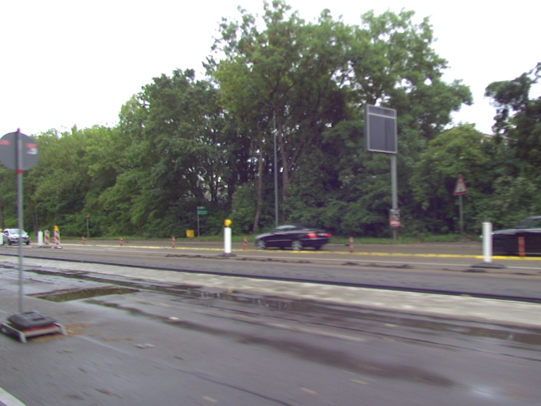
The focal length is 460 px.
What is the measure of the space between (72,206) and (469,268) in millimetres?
63510

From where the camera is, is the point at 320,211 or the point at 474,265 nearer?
the point at 474,265

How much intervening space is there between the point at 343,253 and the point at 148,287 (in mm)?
10176

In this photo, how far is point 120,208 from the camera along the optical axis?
174ft

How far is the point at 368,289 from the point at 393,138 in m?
17.1

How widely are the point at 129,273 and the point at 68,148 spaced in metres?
52.2

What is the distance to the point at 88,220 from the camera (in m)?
60.9

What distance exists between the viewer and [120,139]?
60.5 meters

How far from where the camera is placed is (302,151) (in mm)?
39099

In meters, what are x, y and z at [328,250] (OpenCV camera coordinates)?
(2.84, 2.28, 22.61)

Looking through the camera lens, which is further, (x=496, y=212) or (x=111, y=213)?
(x=111, y=213)

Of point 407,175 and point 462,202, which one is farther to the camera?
point 407,175

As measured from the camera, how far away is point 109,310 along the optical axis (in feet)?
193

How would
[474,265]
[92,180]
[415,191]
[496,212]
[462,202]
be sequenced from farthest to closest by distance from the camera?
[92,180], [415,191], [462,202], [496,212], [474,265]

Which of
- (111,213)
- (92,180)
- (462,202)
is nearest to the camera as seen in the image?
(462,202)

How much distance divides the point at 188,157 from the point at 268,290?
101ft

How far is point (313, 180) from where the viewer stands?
1311 inches

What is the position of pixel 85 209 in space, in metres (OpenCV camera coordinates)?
(-26.60, 0.94, 70.29)

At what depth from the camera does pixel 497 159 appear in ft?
80.5

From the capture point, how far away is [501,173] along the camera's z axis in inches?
940

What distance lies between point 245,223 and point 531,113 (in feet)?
72.1

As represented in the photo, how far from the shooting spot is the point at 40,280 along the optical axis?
46.5 feet

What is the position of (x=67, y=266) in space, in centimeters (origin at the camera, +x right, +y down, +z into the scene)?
(-839, 258, 2013)
